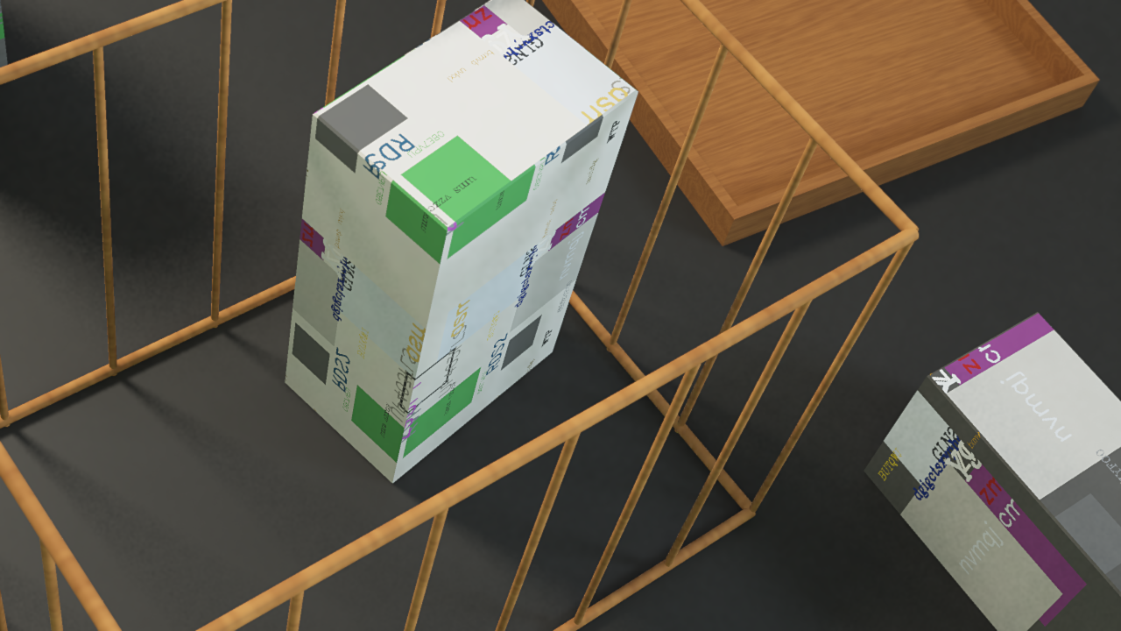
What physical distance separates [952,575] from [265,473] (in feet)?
0.907

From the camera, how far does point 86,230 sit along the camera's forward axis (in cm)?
70.6

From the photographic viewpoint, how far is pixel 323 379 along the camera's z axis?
25.82 inches

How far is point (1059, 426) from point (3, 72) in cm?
39.8

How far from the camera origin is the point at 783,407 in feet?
2.366

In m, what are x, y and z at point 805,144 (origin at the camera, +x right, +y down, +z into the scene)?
(0.116, -0.081, 0.806)

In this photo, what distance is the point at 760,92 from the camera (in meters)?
0.820

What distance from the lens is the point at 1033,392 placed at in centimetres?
65.5

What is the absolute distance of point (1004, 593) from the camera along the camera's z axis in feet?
2.180

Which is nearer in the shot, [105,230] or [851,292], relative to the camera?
[105,230]

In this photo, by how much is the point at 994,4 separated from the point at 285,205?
390 millimetres

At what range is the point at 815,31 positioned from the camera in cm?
85.1

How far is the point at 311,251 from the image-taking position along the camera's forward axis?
1.983 ft

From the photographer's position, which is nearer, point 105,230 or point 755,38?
point 105,230

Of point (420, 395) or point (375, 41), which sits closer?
point (420, 395)

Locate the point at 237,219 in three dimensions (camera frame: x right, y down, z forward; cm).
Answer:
(-13.7, -4.1, 72.4)

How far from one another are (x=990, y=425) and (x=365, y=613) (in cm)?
24.4
